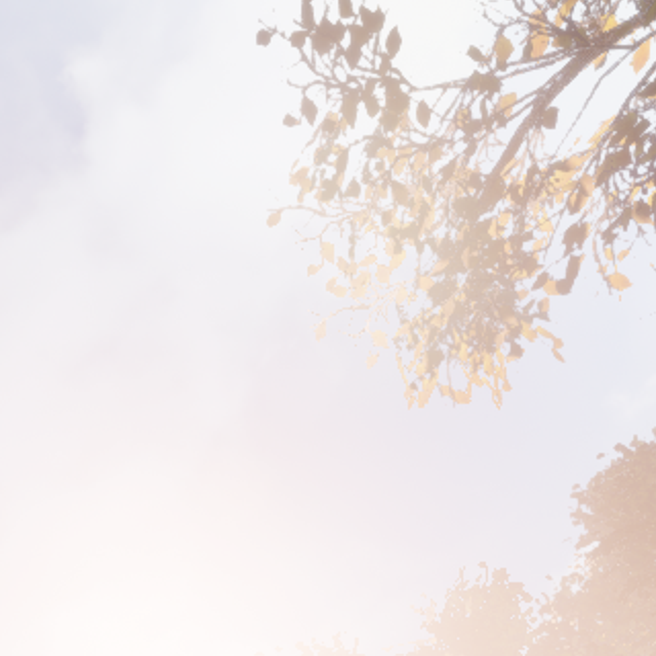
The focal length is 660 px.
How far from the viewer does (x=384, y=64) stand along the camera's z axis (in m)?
18.9

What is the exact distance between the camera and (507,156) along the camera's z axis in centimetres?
2191

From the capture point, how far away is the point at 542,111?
22473mm

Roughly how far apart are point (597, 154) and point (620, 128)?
1251 mm

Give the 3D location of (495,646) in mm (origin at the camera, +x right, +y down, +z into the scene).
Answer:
(16764, 32438, 63698)

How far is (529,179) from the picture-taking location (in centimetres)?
2356

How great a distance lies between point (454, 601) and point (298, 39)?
68369 mm

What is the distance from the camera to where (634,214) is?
2415 centimetres

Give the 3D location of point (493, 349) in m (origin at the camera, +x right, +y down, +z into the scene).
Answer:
(6.09, 1.06, 25.65)

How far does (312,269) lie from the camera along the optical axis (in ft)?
78.6

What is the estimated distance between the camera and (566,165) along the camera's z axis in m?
22.1

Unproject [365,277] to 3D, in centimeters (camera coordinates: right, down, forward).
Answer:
(123, -156, 2426)

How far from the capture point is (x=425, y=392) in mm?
25764

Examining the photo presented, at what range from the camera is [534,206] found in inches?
924
